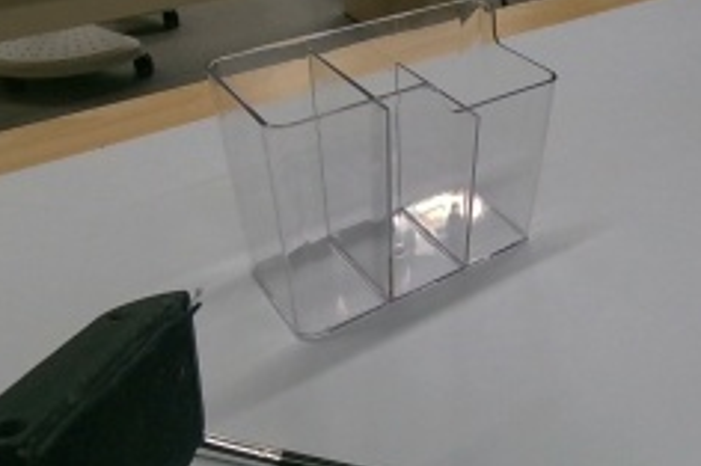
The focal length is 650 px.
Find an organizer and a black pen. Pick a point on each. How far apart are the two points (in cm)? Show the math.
Organizer: at (384, 111), depth ≈ 22.0 cm
Black pen: at (292, 464), depth ≈ 22.4 cm
Gap in the image plane ≈ 12.6 cm
Depth gap = 22.4 − 22.0 = 0.4 cm
Distance = √(gap in the image plane² + depth gap²) = √(12.6² + 0.4²) = 12.6 cm
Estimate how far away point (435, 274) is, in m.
0.293
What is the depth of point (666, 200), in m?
0.348
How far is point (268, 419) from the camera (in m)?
0.241
